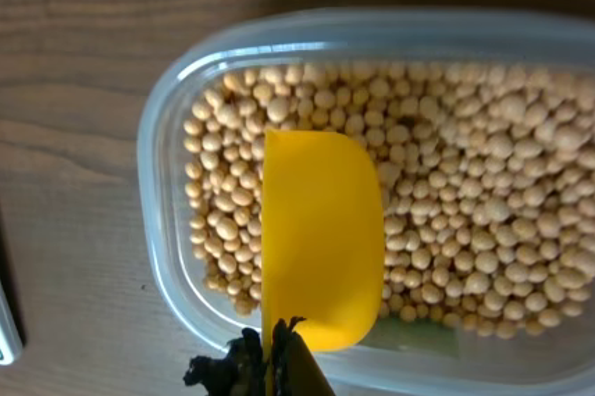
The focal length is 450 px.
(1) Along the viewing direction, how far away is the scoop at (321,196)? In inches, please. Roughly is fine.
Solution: 5 in
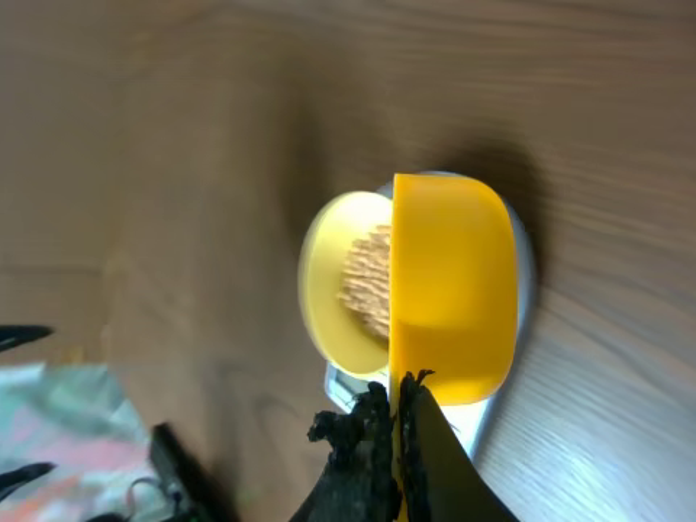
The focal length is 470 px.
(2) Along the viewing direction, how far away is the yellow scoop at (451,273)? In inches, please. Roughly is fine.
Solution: 4 in
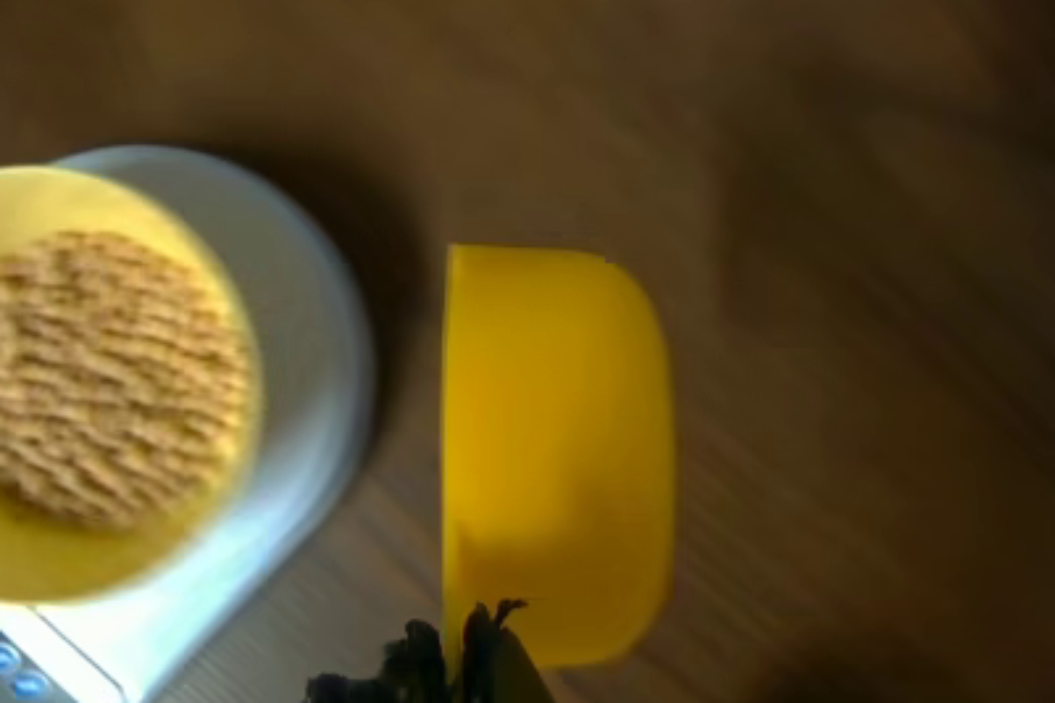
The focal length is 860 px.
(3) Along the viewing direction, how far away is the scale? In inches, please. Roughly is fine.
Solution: 12 in
